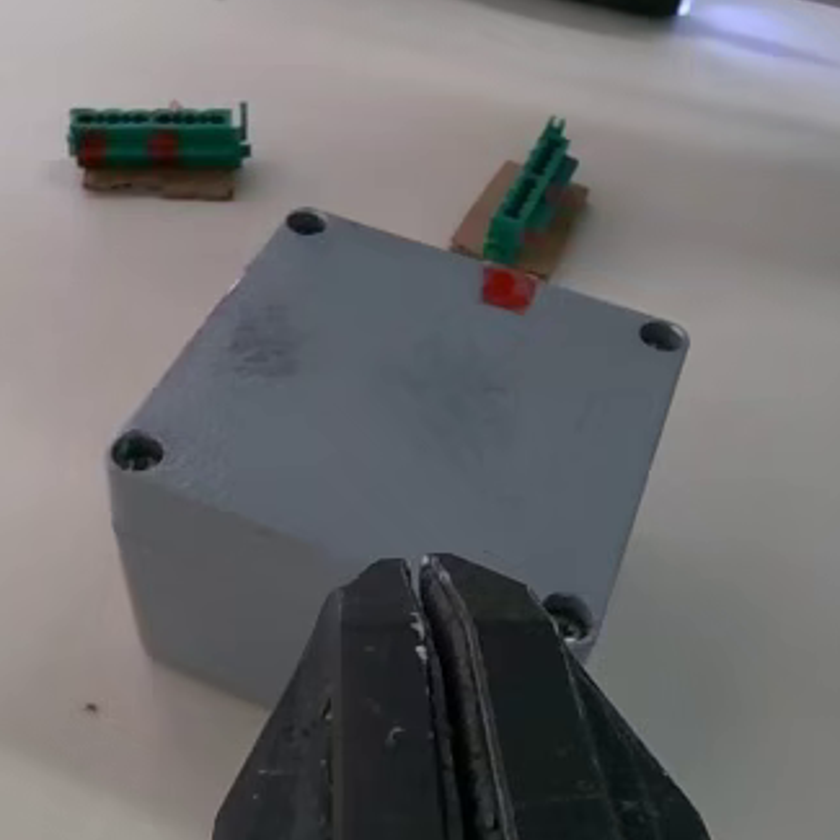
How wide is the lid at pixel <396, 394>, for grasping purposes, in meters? Roughly 0.067 m.
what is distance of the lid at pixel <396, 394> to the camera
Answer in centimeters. It's about 14.6 cm away.
